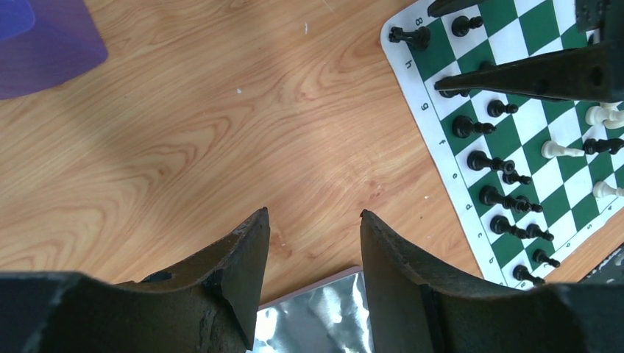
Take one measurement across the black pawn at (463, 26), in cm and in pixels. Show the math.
True span: about 2.2 cm
Edge pixels: (452, 26), (481, 26)
Apparent span = 481 - 452 = 29 px
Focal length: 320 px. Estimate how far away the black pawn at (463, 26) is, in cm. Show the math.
Depth = focal length * true span / apparent span = 320 * 2.2 / 29 = 24.3 cm
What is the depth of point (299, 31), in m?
0.220
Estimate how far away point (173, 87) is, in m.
0.202
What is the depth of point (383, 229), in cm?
11.7
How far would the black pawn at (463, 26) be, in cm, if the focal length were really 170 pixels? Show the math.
Depth = focal length * true span / apparent span = 170 * 2.2 / 29 = 12.9 cm
